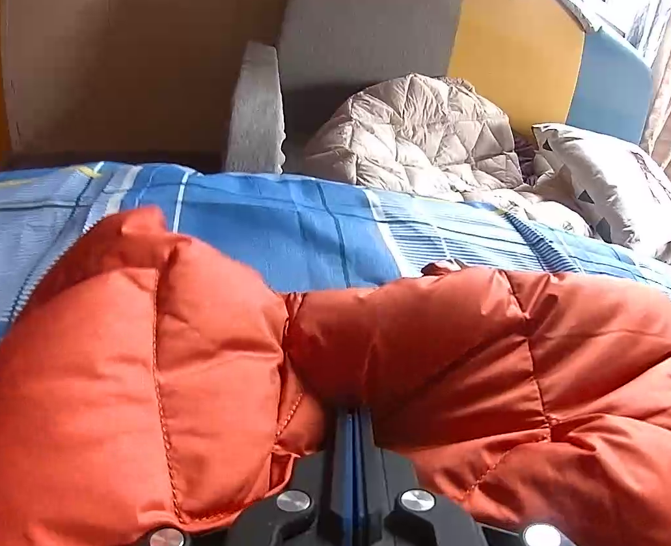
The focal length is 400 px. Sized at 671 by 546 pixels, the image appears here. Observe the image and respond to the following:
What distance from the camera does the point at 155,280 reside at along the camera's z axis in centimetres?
10.1

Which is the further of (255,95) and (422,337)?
(255,95)

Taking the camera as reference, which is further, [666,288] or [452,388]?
[666,288]

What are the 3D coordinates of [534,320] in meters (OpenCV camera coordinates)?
(0.062, 0.013, 0.114)

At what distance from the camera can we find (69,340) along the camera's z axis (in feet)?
0.263

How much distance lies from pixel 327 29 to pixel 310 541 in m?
0.845

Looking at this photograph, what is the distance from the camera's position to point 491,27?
743 millimetres

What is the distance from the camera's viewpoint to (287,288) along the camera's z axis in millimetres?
198

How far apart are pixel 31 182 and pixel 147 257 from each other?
21.5cm

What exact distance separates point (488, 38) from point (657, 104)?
70.8 centimetres

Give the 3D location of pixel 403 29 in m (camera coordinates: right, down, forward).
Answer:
(0.137, -0.516, 0.728)

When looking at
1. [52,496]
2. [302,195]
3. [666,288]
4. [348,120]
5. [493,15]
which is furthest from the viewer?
[493,15]

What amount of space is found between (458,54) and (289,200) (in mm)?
740

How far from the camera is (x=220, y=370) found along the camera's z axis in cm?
9.8

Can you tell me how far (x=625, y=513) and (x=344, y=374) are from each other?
0.088 metres

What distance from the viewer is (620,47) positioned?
801 mm

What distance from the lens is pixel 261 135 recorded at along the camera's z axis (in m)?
0.415

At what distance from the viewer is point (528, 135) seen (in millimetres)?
778

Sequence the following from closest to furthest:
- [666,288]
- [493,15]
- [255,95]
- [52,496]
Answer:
1. [52,496]
2. [666,288]
3. [255,95]
4. [493,15]

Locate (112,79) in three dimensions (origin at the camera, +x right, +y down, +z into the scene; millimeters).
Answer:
(-638, -582, 942)

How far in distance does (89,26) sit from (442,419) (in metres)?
1.276

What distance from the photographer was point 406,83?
2.081 feet
